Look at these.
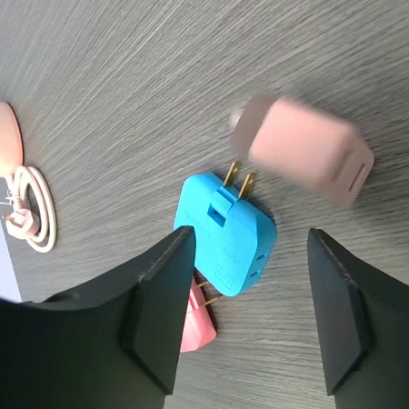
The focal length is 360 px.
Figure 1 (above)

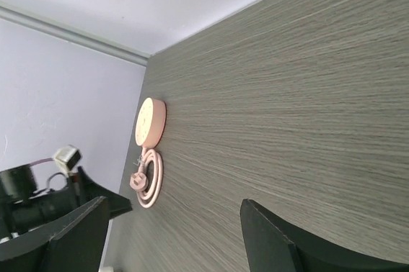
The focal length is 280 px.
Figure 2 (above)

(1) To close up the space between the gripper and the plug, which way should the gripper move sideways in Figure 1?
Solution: Left.
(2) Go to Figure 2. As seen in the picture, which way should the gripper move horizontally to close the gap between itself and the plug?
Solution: Left.
